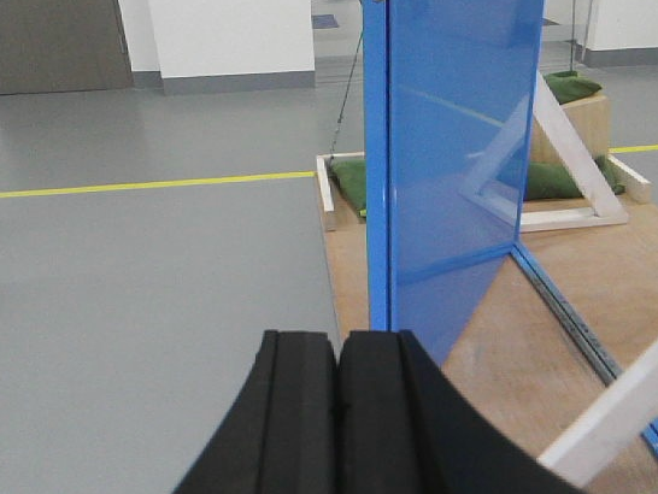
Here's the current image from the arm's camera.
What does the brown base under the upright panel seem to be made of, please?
Wood, perhaps plywood
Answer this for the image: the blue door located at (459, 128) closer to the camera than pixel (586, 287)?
yes
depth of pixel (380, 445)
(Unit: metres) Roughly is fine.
0.1 meters
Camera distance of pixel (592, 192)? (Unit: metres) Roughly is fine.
1.9 meters
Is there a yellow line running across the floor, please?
Yes, there is a yellow line across the floor.
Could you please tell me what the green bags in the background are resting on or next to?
The green bags are beside the wooden frame pieces on the brown board.
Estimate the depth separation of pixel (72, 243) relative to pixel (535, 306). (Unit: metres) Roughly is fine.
0.5 meters
